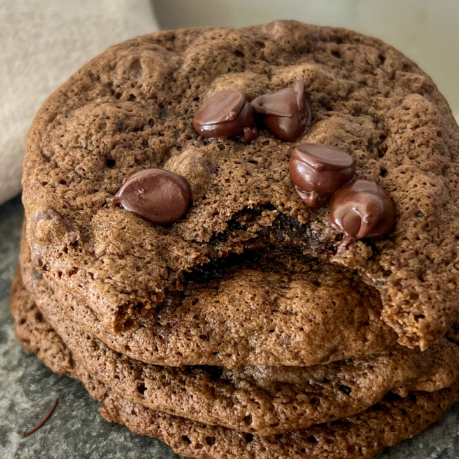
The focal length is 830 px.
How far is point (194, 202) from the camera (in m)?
0.15
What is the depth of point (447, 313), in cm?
13.5
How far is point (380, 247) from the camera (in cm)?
14.0
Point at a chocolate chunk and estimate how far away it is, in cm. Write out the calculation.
Position in the image: (155, 196)
Endpoints: (118, 192), (189, 199)
Apparent size = √((189 − 118)² + (199 − 192)²) = 71 px
True size ≈ 1.2 cm
Distance from the camera = focal length × true size ÷ apparent size = 830 × 1.2 ÷ 71 = 14.0 cm
